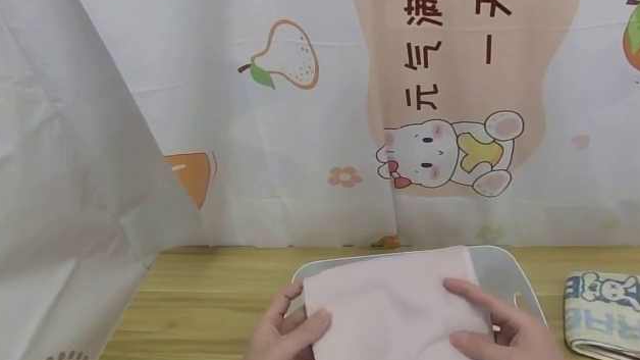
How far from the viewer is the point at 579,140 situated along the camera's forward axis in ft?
1.961

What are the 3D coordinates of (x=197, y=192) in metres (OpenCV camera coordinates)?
(-0.176, 0.021, 0.701)

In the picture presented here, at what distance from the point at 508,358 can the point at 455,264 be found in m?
0.111

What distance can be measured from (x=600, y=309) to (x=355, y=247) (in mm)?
389

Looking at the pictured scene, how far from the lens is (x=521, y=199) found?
689 millimetres

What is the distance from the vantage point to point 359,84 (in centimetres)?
60.8

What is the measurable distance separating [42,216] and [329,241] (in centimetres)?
42.3

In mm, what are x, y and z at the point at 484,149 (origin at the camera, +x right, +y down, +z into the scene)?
(226, -47, 634)

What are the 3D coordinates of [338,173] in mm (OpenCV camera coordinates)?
(28, -10, 690)

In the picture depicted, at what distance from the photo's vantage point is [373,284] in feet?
1.562

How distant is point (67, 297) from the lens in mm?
658

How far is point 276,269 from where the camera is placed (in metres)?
0.818

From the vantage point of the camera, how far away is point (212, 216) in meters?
0.821

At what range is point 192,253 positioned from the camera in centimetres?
87.3

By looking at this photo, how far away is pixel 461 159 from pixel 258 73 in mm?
306

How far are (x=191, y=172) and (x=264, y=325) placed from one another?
0.283m

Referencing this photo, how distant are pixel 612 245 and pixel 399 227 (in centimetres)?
34.4

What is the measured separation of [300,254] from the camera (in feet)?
2.761
